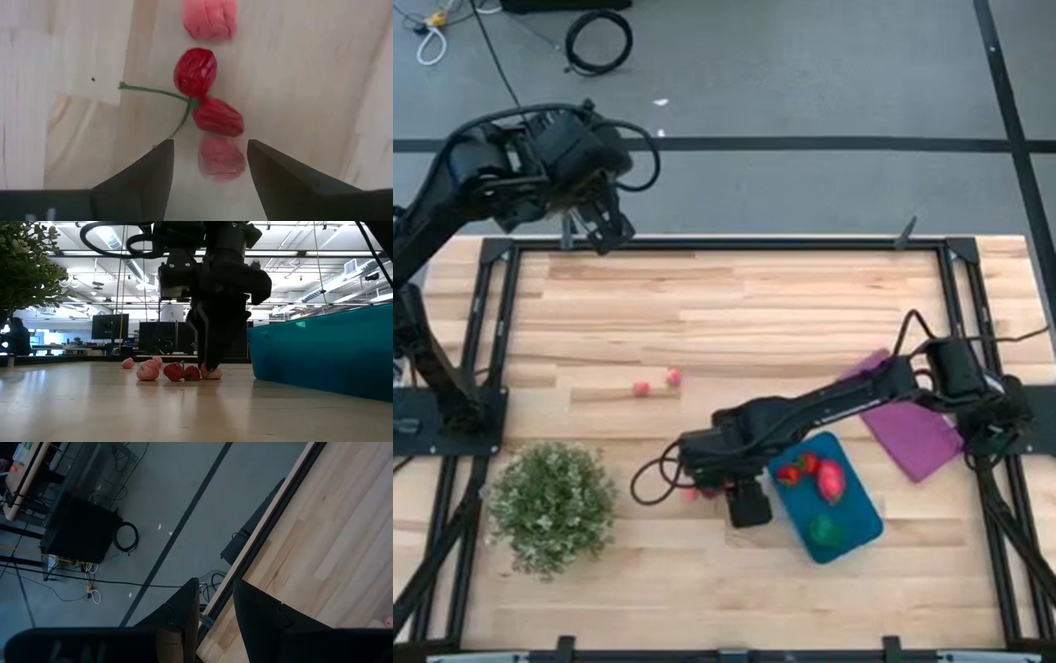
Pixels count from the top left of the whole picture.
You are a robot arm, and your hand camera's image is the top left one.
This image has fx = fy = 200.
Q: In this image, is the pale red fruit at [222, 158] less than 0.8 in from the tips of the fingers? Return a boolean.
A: True
